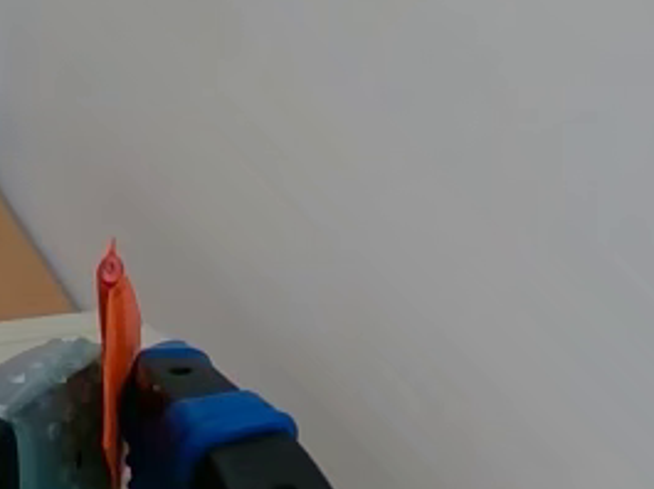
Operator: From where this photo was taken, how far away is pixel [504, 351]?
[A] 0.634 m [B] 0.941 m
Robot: [A]
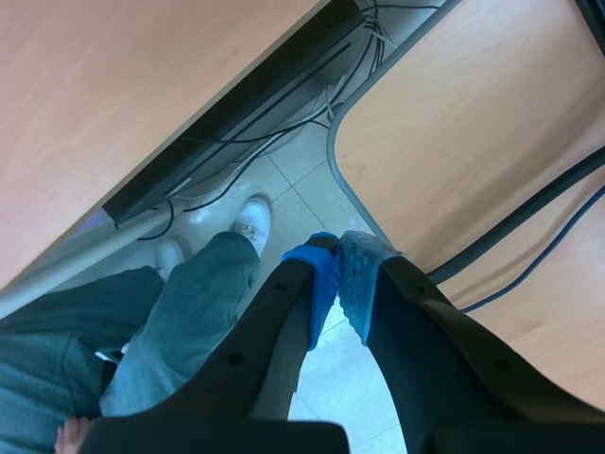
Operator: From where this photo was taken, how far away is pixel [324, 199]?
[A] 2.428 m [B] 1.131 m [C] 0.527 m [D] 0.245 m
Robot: [B]
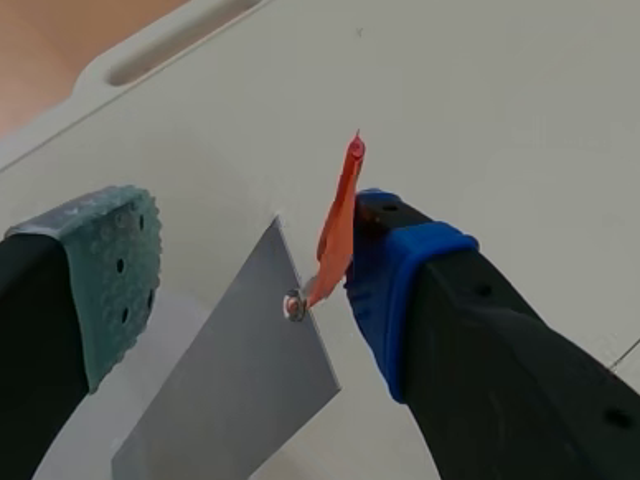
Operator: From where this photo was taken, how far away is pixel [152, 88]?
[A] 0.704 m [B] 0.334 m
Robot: [B]
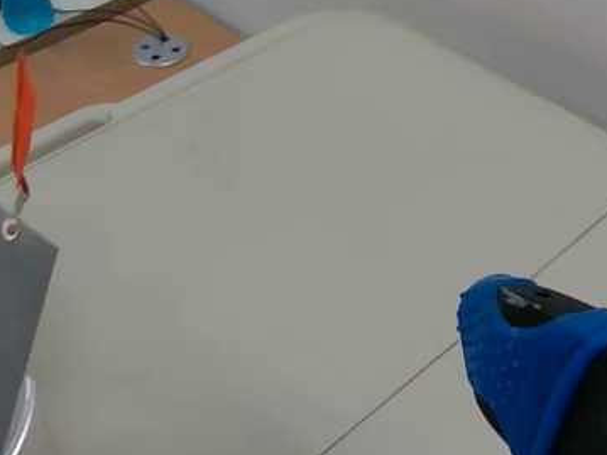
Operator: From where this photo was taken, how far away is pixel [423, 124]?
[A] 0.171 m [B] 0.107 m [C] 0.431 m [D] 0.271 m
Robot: [C]
